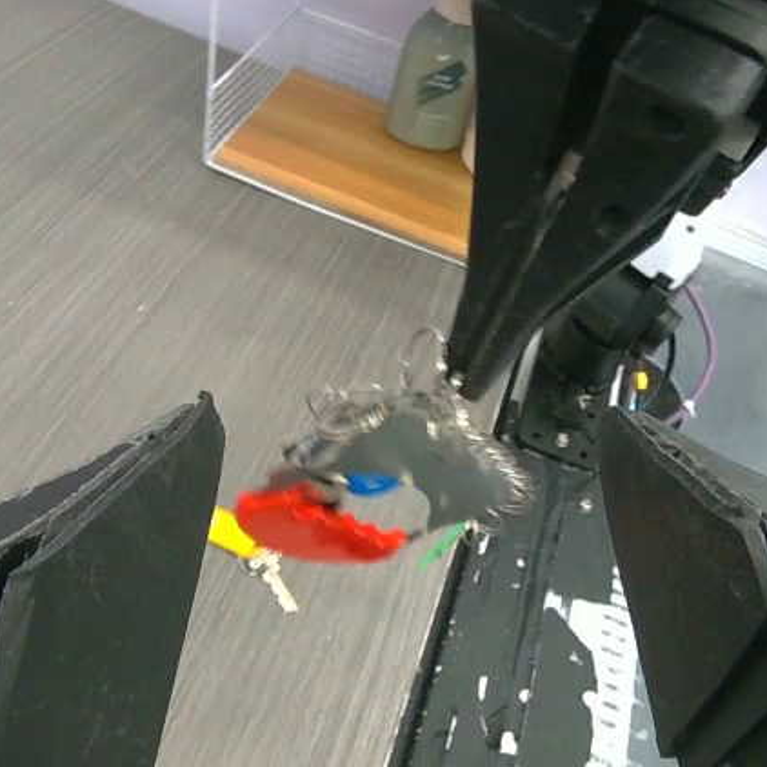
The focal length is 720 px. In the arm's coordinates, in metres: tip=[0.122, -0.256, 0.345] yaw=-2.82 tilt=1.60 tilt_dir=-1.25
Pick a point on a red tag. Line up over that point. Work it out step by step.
Red tag: at (291, 522)
Where the gripper would land: (282, 754)
Gap right in the picture ~ -0.020 m
Gap up in the picture ~ 0.017 m
Picture right, in the arm's axes = (cos(yaw), sin(yaw)) = (cos(-2.82), sin(-2.82)) = (-0.949, -0.316)
Picture up, in the arm's axes = (-sin(yaw), cos(yaw)) = (0.316, -0.949)
Move = gap right * picture right + gap up * picture up = -0.020 * (-0.949, -0.316) + 0.017 * (0.316, -0.949) = (0.024, -0.010) m
Goal = tip + move = (0.122, -0.256) + (0.024, -0.010) = (0.146, -0.266) m
Length of the move = sqrt(0.024**2 + (-0.010)**2) = 0.026 m
Already lined up (within 0.02 m)? 0.026 >= 0.02, so no
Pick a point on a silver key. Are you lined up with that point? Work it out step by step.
Silver key: at (264, 566)
Where the gripper would land: (282, 754)
Gap right in the picture ~ -0.024 m
Gap up in the picture ~ 0.104 m
Picture right, in the arm's axes = (cos(yaw), sin(yaw)) = (cos(-2.82), sin(-2.82)) = (-0.949, -0.316)
Picture up, in the arm's axes = (-sin(yaw), cos(yaw)) = (0.316, -0.949)
Move = gap right * picture right + gap up * picture up = -0.024 * (-0.949, -0.316) + 0.104 * (0.316, -0.949) = (0.056, -0.091) m
Goal = tip + move = (0.122, -0.256) + (0.056, -0.091) = (0.178, -0.347) m
Length of the move = sqrt(0.056**2 + (-0.091)**2) = 0.107 m
Lined up (within 0.02 m)? 0.107 >= 0.02, so no
